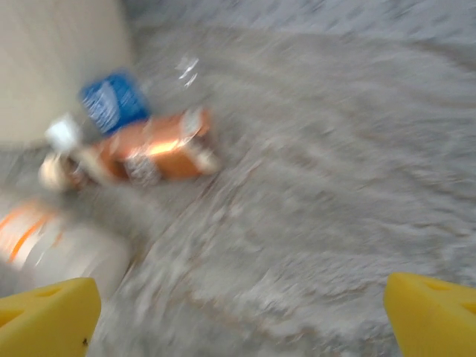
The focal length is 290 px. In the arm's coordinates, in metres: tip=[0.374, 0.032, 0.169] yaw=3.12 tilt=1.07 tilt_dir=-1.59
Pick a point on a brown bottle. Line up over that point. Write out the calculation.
Brown bottle: pixel (154, 150)
Where the gripper would land: (247, 344)
Gap right in the image ~ -0.073 m
Gap up in the image ~ 0.138 m
Image right, in the arm's axes = (cos(yaw), sin(yaw)) = (cos(3.12), sin(3.12)) = (-1.000, 0.022)
Image up, in the arm's axes = (-sin(yaw), cos(yaw)) = (-0.022, -1.000)
Move = gap right * image right + gap up * image up = -0.073 * (-1.000, 0.022) + 0.138 * (-0.022, -1.000) = (0.070, -0.140) m
Goal = tip + move = (0.374, 0.032) + (0.070, -0.140) = (0.444, -0.108) m
Distance to move = sqrt(0.070**2 + (-0.140)**2) = 0.157 m
Lined up to begin with (within 0.02 m)? 0.157 >= 0.02, so no
